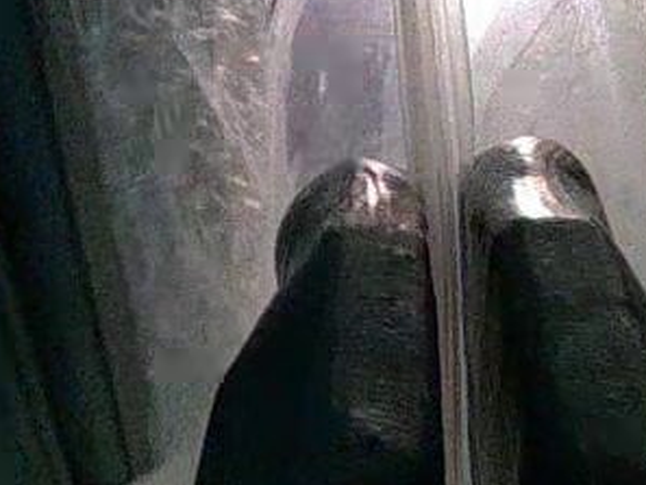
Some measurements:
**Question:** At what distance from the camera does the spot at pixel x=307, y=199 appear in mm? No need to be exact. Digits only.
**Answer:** 85

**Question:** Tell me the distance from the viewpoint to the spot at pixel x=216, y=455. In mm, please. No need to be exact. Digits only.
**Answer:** 76

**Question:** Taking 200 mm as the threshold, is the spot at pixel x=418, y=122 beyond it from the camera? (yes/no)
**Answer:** no

